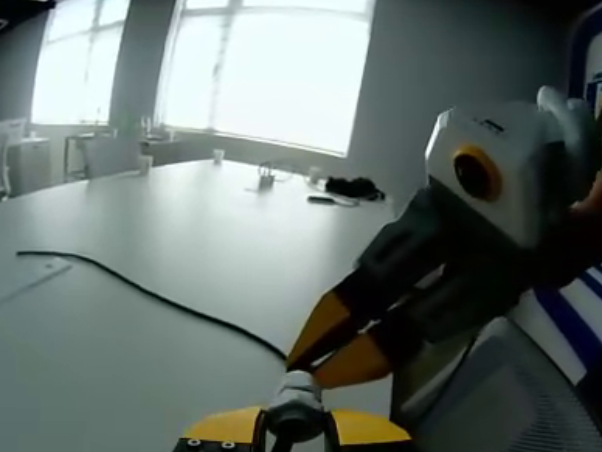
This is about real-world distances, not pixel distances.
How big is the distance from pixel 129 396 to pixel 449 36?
8.263 ft

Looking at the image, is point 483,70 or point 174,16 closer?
point 483,70

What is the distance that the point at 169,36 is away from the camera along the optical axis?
8.667ft

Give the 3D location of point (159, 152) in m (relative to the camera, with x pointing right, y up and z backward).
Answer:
(-1.258, 0.679, -2.710)

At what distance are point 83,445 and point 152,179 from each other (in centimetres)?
122.9

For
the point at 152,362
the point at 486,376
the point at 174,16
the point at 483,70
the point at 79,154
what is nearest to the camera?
the point at 486,376

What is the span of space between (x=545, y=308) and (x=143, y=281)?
2072mm

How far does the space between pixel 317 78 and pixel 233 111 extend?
0.766 metres

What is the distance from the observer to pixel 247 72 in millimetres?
2528

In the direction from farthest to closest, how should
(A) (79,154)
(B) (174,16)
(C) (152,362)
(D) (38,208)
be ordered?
(A) (79,154), (B) (174,16), (D) (38,208), (C) (152,362)

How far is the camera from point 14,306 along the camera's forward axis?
34.6 centimetres

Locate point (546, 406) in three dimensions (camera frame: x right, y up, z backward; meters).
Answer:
(0.200, -0.136, -0.179)

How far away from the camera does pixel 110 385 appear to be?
283mm

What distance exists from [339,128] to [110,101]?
8.272ft

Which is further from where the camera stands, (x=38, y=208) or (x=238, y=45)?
(x=238, y=45)

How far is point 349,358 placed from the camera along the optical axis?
154 mm

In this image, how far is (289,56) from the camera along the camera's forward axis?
2.386 meters

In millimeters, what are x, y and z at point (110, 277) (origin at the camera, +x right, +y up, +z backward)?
(-329, -81, -496)

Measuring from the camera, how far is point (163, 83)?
278.7cm

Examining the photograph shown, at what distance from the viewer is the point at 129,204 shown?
905mm

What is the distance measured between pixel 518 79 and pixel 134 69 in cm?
343.4

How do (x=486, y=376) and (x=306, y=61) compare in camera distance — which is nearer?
(x=486, y=376)

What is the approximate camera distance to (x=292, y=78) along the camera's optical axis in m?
2.421
